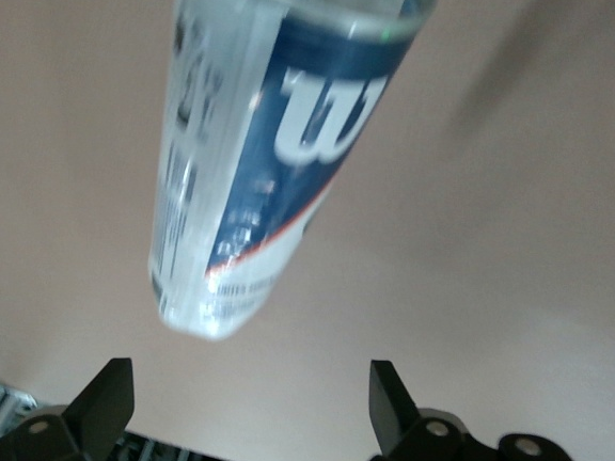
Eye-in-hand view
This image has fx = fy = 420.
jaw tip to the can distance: 123 mm.
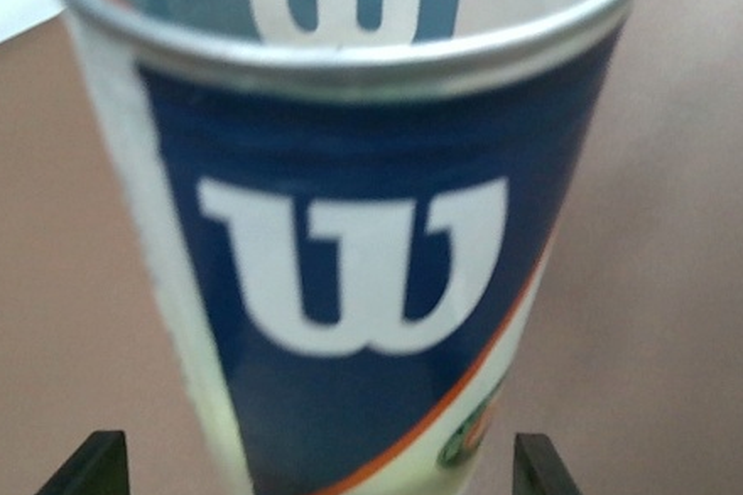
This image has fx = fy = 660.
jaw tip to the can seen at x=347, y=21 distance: 109 mm.
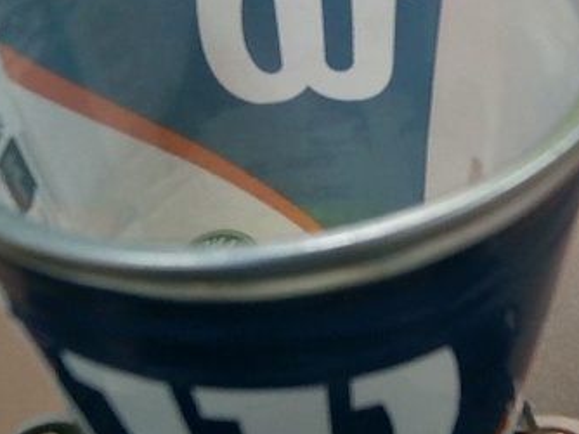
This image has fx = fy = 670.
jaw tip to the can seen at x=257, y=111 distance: 71 mm.
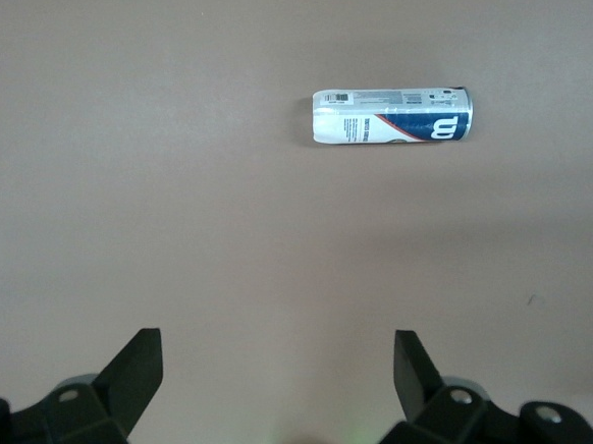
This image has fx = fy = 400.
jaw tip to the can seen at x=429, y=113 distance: 434 mm.
